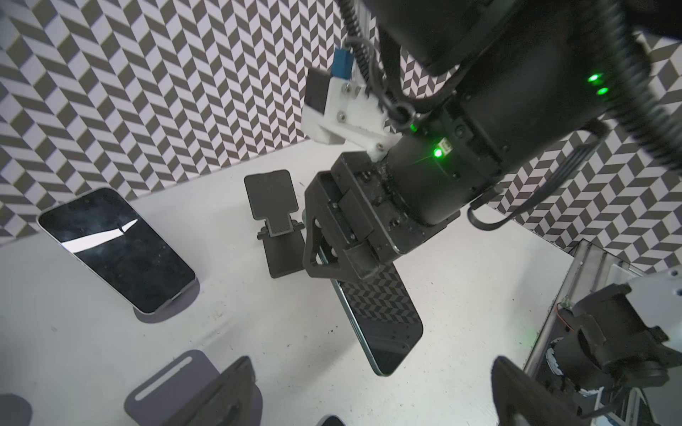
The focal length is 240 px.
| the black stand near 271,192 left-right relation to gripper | left |
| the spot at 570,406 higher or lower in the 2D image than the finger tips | lower |
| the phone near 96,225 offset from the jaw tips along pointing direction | 18.8 centimetres |
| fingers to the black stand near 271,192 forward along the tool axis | 29.8 centimetres |
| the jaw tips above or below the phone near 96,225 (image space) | below |
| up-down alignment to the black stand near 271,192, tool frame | 3.6 centimetres down |
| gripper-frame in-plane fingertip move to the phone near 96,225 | 31.2 centimetres to the left and 3.5 centimetres down |
